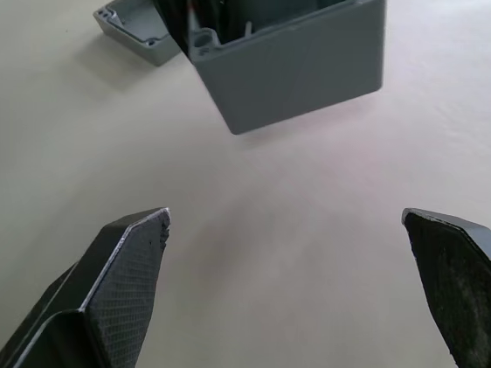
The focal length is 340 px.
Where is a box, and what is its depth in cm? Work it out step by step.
Pixel: (291, 55)
Edges: (192, 62), (383, 62)
Size in pixels = 383 - 192 = 191 px
Actual size ~ 5.9 cm
Distance = focal length * actual size / size in pixels = 340 * 5.9 / 191 = 10.5 cm
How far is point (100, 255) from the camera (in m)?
0.07
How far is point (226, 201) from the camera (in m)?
0.16
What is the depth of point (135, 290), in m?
0.08
